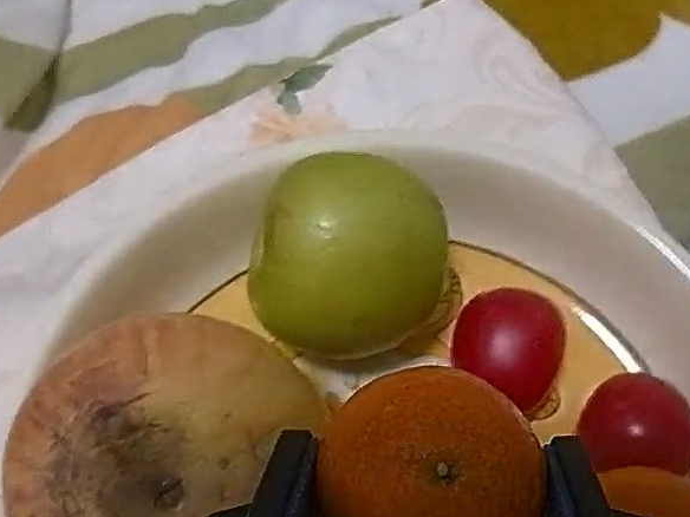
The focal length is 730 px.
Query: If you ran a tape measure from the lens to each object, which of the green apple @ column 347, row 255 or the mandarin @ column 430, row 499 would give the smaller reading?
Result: the mandarin
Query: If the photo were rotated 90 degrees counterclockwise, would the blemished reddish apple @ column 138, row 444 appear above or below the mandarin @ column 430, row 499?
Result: below
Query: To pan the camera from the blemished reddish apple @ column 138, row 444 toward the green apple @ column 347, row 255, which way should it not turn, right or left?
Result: left
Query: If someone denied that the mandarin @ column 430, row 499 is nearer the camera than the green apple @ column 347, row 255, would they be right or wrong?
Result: wrong
